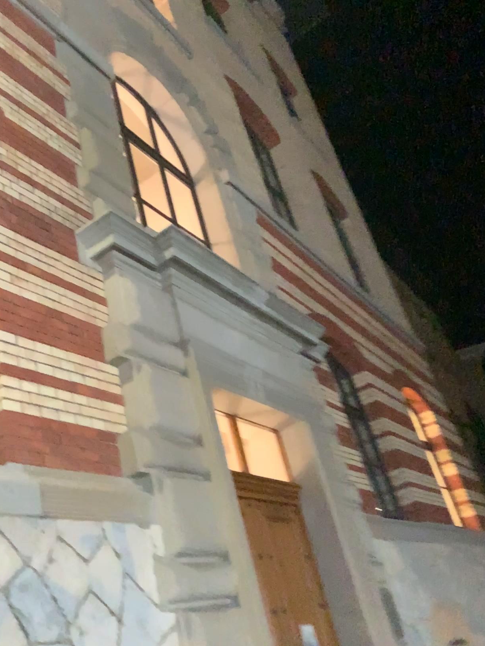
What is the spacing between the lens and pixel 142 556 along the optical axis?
135 inches

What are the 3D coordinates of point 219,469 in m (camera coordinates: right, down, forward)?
(-0.16, 1.01, 4.37)

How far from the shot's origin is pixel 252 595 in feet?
12.8

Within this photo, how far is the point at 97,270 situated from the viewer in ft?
14.8

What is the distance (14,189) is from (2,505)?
7.61ft

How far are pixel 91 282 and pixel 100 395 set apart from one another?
89 cm

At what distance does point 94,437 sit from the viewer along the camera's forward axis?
12.2ft

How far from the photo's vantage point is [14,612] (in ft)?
8.64

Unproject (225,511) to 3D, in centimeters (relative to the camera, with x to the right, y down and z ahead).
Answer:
(-11, 123, 416)

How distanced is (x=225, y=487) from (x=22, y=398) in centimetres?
155

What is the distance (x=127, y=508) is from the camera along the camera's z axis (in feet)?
11.6

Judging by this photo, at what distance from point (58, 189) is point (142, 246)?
0.74 meters

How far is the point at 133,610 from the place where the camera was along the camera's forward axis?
10.5 feet

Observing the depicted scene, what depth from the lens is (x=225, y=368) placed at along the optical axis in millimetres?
4902

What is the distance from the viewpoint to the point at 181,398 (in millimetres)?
4384

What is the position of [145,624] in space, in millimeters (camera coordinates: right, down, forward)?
(-491, 1525, 3216)
